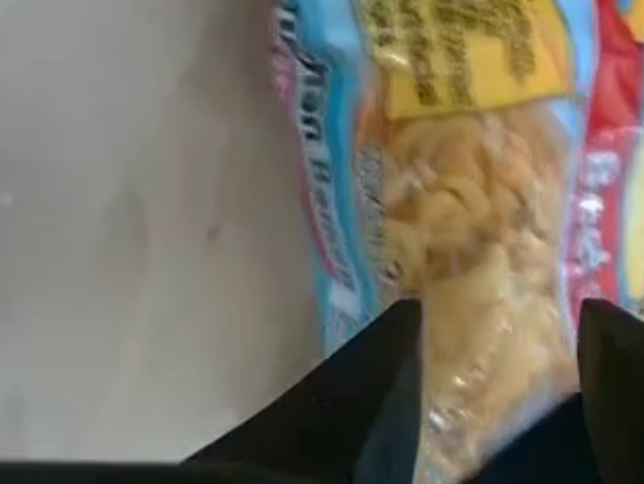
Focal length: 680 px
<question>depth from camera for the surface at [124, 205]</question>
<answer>About 127mm</answer>
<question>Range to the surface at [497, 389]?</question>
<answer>About 125mm</answer>
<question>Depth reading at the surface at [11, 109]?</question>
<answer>About 113mm</answer>
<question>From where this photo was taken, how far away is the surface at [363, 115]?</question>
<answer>About 109mm</answer>
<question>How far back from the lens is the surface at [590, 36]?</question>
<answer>About 111mm</answer>
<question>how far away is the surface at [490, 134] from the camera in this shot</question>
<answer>About 110mm</answer>
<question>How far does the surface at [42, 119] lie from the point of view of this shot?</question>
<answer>About 116mm</answer>
